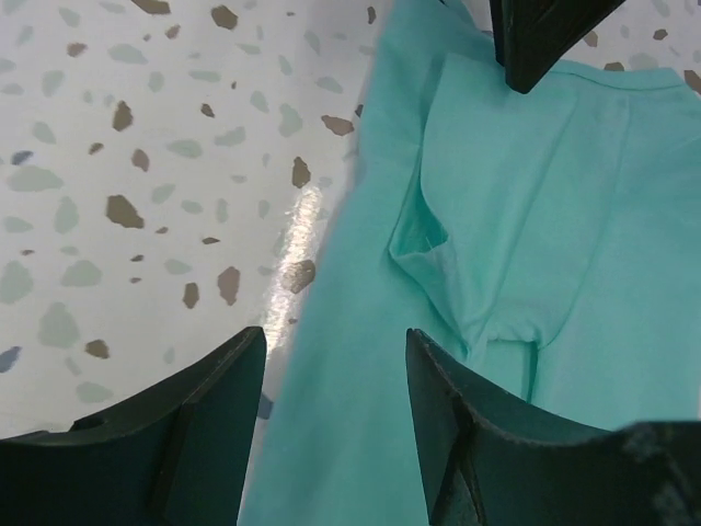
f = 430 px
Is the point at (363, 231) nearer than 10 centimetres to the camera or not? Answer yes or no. No
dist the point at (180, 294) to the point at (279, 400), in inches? Measured point to point, the point at (180, 294) and the point at (279, 400) are 3.0 inches apart.
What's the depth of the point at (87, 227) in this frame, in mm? From the viewpoint of this photo, the point at (87, 227) is 228 millimetres away.
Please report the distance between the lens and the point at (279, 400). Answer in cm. Seen from the camera, the point at (279, 400) lies at a depth of 22.1 centimetres.
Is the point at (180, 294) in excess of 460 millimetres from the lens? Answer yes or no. No
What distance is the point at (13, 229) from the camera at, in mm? In camera coordinates, the point at (13, 229) has a depth of 223 millimetres.
